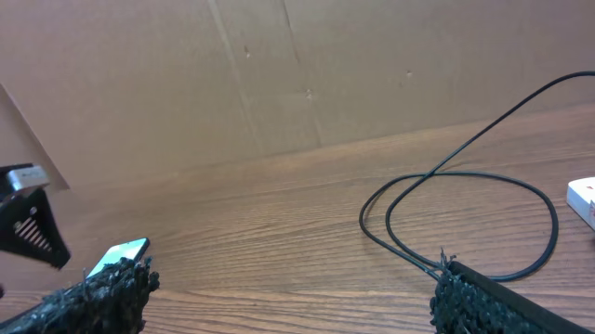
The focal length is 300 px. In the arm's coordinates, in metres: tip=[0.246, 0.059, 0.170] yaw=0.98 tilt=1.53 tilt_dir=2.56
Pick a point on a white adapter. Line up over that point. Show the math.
White adapter: pixel (581, 186)
Where the gripper would land: below the picture
Offset right in the picture ~ 0.252 m
Offset up in the picture ~ 0.188 m
Picture right, in the arm's axes = (cos(yaw), sin(yaw)) = (cos(0.98), sin(0.98)) = (0.557, 0.830)
Picture up, in the arm's axes = (-sin(yaw), cos(yaw)) = (-0.830, 0.557)
Move = offset right * picture right + offset up * picture up = 0.252 * (0.557, 0.830) + 0.188 * (-0.830, 0.557) = (-0.016, 0.314) m
Target = tip + move = (0.246, 0.059) + (-0.016, 0.314) = (0.230, 0.373) m
Length of the move = sqrt((-0.016)**2 + 0.314**2) = 0.314 m
Already lined up (within 0.02 m)? 0.314 >= 0.02, so no
